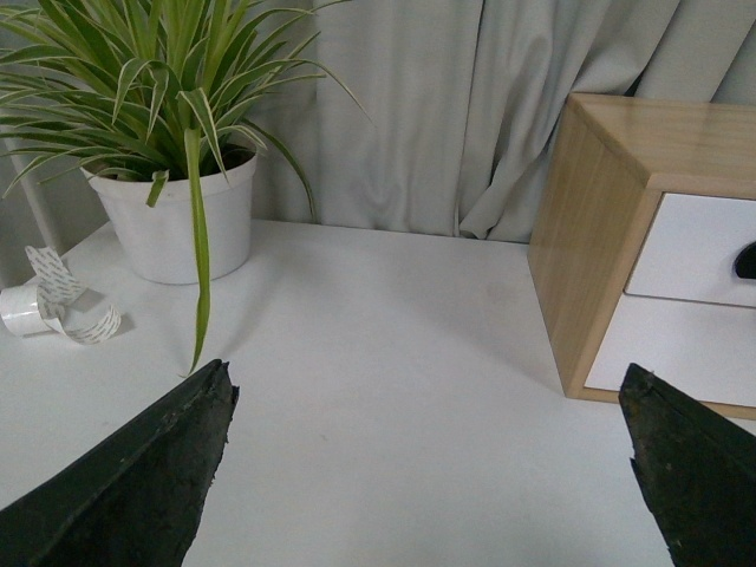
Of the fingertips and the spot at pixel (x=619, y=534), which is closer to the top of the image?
the fingertips
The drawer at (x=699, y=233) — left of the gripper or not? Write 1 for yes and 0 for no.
0
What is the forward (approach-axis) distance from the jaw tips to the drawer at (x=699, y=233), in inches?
8.5 inches
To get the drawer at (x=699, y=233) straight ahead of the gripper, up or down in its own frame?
down
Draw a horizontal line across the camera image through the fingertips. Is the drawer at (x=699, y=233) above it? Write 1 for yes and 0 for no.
1
